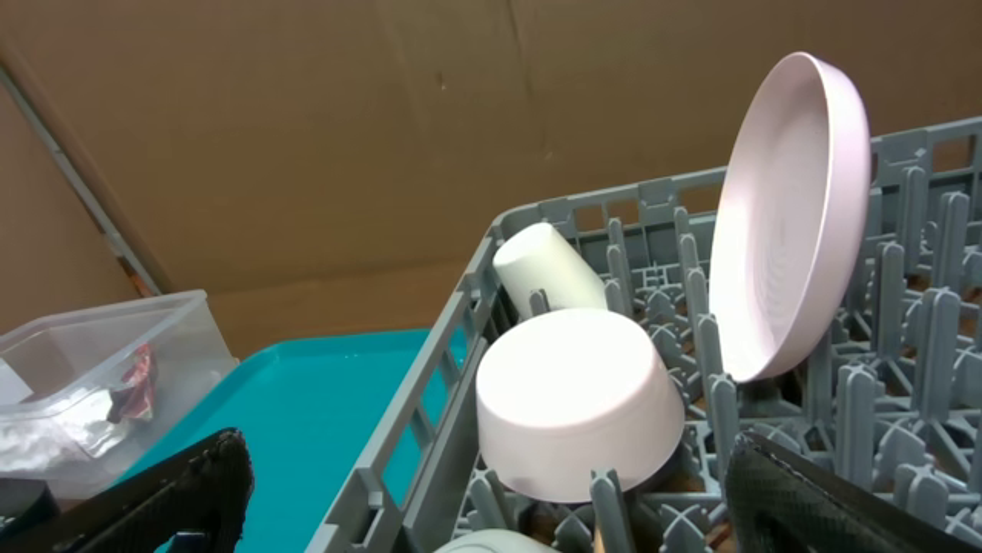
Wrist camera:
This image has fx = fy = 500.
Measured at the fingertips, my distance to the grey dish rack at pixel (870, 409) is 19.7 cm.
